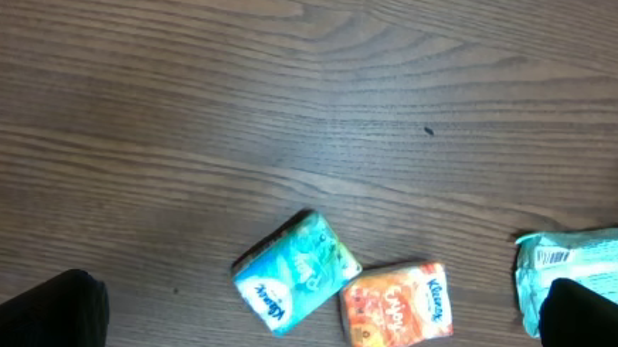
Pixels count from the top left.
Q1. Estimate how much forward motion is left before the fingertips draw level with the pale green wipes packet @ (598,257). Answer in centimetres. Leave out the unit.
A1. 19.5

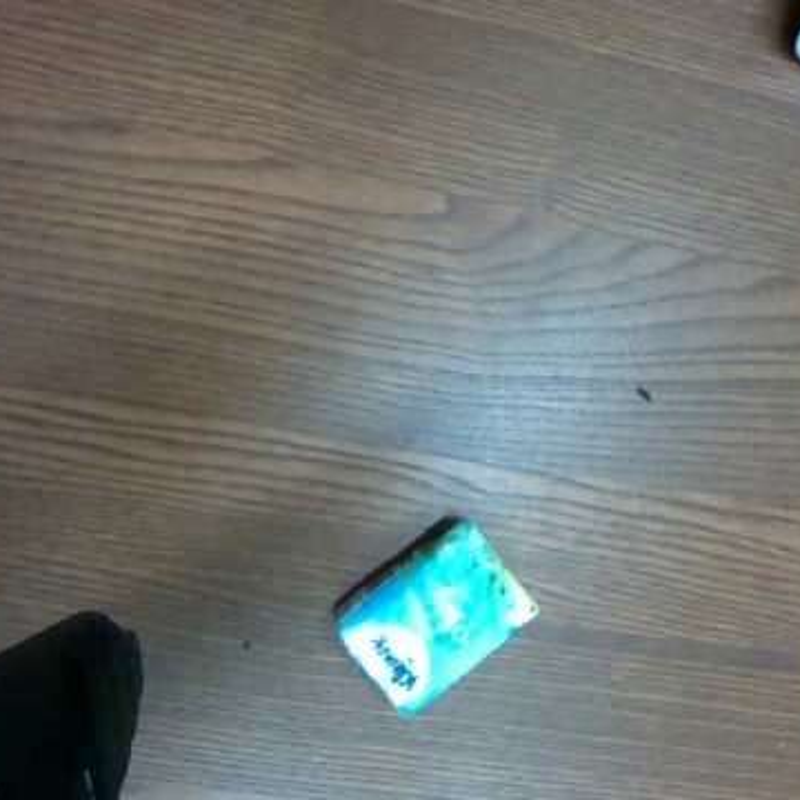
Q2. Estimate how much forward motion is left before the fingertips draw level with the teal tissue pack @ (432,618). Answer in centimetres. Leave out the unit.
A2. 16.6

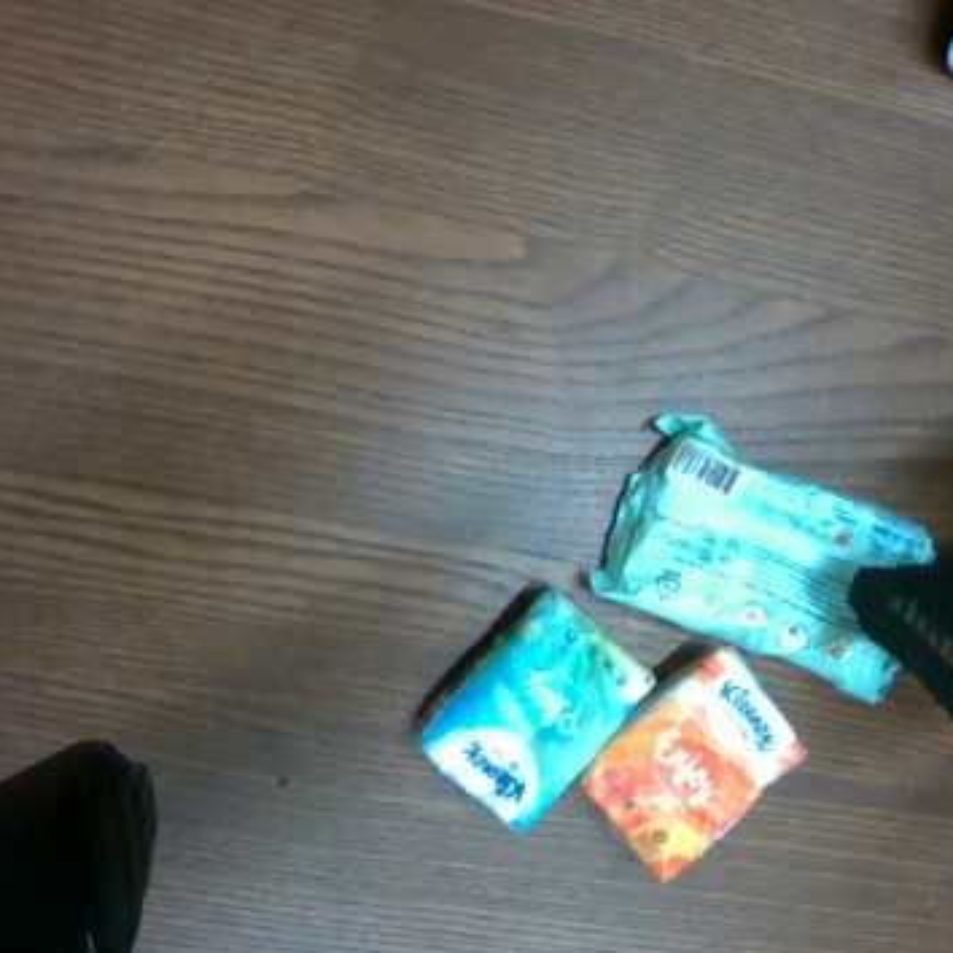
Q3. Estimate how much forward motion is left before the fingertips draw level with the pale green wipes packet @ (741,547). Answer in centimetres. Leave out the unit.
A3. 21.5

